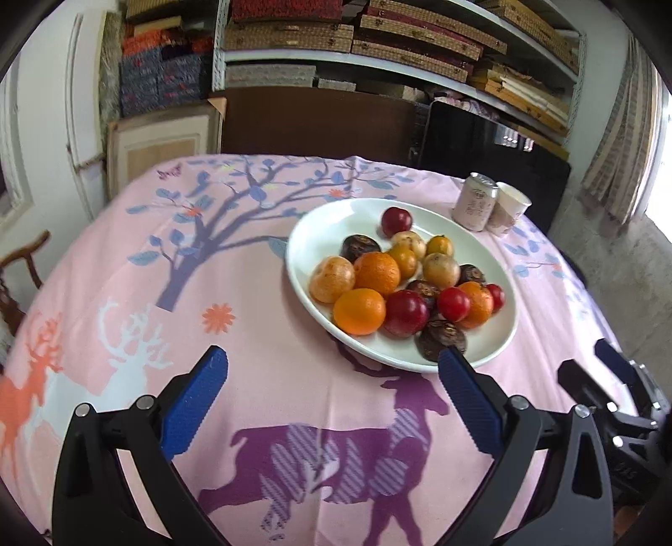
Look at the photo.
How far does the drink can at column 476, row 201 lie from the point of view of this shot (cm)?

36.2 centimeters

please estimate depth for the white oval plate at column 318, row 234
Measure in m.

0.290 meters

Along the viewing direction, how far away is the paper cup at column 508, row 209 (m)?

0.356 meters

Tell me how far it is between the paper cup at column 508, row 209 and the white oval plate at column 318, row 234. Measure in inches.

13.0 inches

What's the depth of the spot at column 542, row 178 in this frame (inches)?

37.9 inches

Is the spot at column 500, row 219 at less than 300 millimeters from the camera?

no

